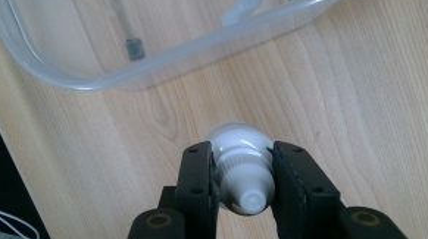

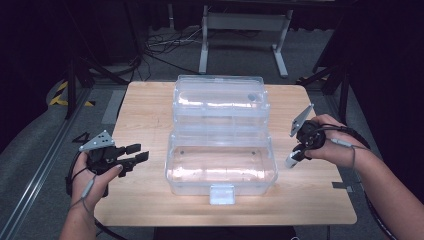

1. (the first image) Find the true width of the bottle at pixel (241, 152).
1.6 cm
